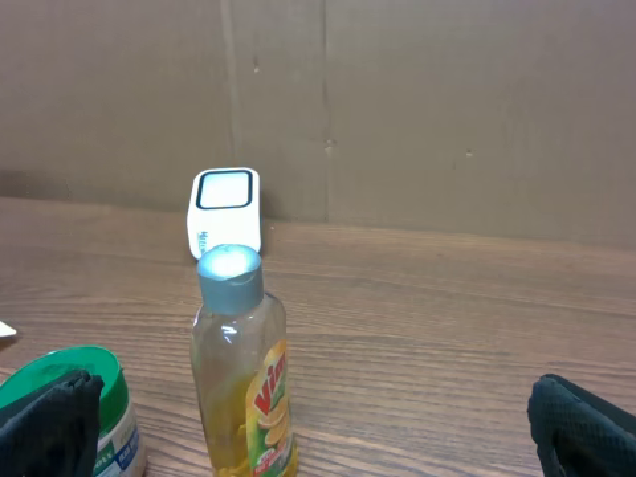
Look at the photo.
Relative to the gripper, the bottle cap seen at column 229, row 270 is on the left.
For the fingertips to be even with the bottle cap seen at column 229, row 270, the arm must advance 11 centimetres.
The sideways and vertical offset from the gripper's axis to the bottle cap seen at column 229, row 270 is 5 centimetres left and 3 centimetres down.
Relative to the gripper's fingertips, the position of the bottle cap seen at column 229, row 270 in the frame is higher.
